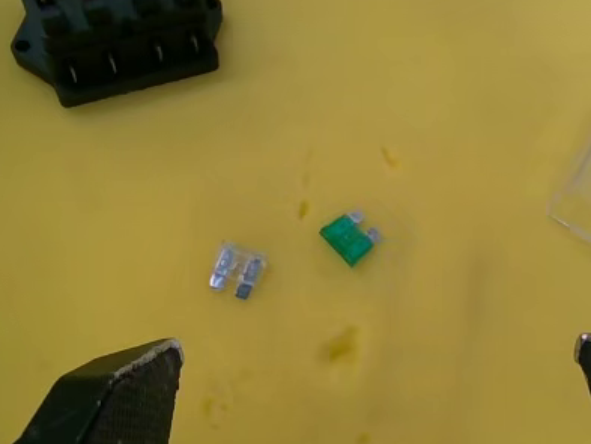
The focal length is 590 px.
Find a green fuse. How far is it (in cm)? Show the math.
Pixel: (345, 235)
Edges: (337, 220), (366, 252)
Apparent size = √((366 − 337)² + (252 − 220)²) = 43 px
True size ≈ 1.6 cm
Depth = focal length × true size / apparent size = 590 × 1.6 / 43 = 22.0 cm
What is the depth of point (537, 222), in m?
0.241
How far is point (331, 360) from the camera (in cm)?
21.0
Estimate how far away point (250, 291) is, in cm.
21.1
